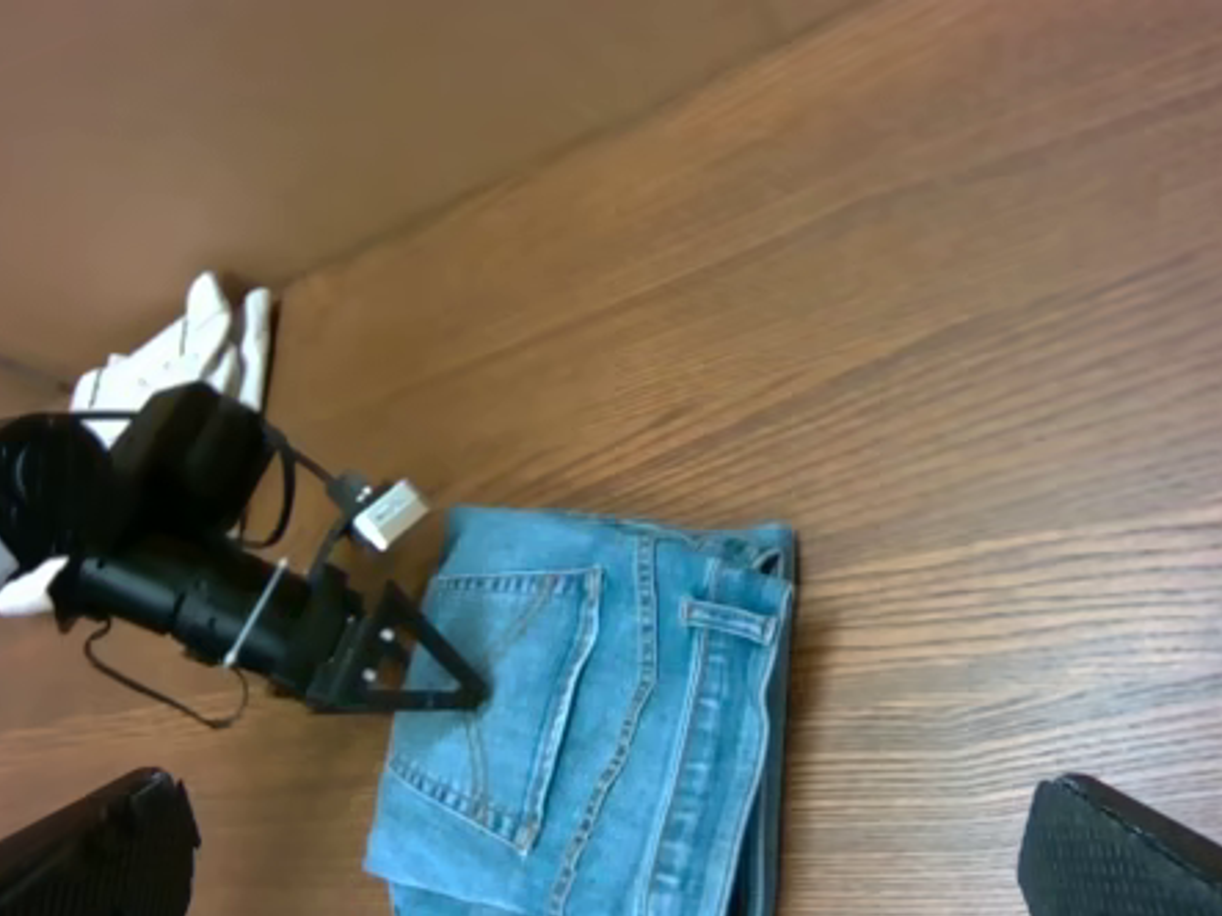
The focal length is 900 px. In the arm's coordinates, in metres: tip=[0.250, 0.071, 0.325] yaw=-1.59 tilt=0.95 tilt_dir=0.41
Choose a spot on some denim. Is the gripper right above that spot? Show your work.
Denim: pixel (575, 837)
Spot straight below the gripper: (1025, 862)
Offset right in the image: about -0.186 m
Offset up in the image: about 0.011 m
Image right, in the arm's axes = (cos(yaw), sin(yaw)) = (cos(-1.59), sin(-1.59)) = (-0.019, -1.000)
Image up, in the arm's axes = (-sin(yaw), cos(yaw)) = (1.000, -0.019)
Move = offset right * image right + offset up * image up = -0.186 * (-0.019, -1.000) + 0.011 * (1.000, -0.019) = (0.015, 0.186) m
Target = tip + move = (0.250, 0.071) + (0.015, 0.186) = (0.265, 0.257) m
Distance to move = sqrt(0.015^2 + 0.186^2) = 0.187 m
Lined up (within 0.02 m)? 0.187 >= 0.02, so no
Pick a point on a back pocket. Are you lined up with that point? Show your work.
Back pocket: pixel (470, 757)
Spot straight below the gripper: (1025, 862)
Offset right in the image: about -0.255 m
Offset up in the image: about 0.051 m
Image right, in the arm's axes = (cos(yaw), sin(yaw)) = (cos(-1.59), sin(-1.59)) = (-0.019, -1.000)
Image up, in the arm's axes = (-sin(yaw), cos(yaw)) = (1.000, -0.019)
Move = offset right * image right + offset up * image up = -0.255 * (-0.019, -1.000) + 0.051 * (1.000, -0.019) = (0.056, 0.254) m
Target = tip + move = (0.250, 0.071) + (0.056, 0.254) = (0.306, 0.325) m
Distance to move = sqrt(0.056^2 + 0.254^2) = 0.260 m
Lined up (within 0.02 m)? 0.260 >= 0.02, so no
